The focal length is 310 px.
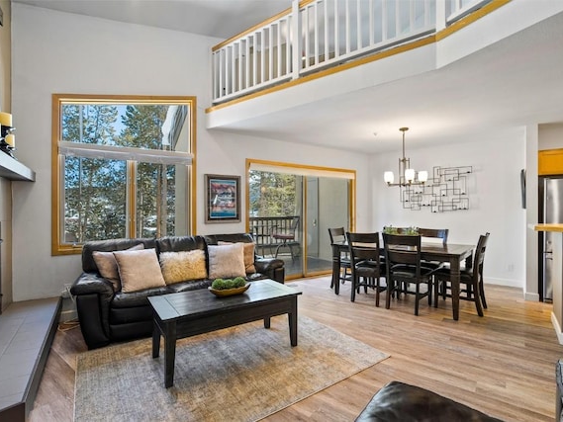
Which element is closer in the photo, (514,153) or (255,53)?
(255,53)

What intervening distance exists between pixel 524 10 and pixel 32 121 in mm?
4751

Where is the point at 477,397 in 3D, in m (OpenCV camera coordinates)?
(1.34, 1.28, 2.07)

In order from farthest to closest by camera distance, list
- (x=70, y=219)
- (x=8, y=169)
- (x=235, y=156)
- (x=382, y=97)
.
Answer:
(x=235, y=156), (x=70, y=219), (x=382, y=97), (x=8, y=169)

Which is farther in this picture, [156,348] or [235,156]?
[235,156]

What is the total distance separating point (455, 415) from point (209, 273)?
3013mm

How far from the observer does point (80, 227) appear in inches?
152

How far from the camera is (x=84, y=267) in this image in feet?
11.1

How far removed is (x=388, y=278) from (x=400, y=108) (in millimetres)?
2095

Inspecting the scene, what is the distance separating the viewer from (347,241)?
442cm

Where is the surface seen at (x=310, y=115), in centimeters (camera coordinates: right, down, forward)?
(36, -120, 383)

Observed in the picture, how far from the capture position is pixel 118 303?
2.93 m

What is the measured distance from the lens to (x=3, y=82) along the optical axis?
128 inches

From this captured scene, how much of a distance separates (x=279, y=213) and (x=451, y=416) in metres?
4.47

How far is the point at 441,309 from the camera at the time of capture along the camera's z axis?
3.84 meters

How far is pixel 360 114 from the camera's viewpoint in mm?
3789

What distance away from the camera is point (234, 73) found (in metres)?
4.24

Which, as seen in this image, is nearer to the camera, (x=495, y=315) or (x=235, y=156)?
(x=495, y=315)

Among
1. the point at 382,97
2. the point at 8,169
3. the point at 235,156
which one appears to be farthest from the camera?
the point at 235,156

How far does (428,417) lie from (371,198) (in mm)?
5819

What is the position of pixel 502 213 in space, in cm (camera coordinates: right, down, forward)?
(370, 5, 507)

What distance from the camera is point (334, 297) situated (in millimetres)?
4425

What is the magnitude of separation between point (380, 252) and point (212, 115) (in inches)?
120
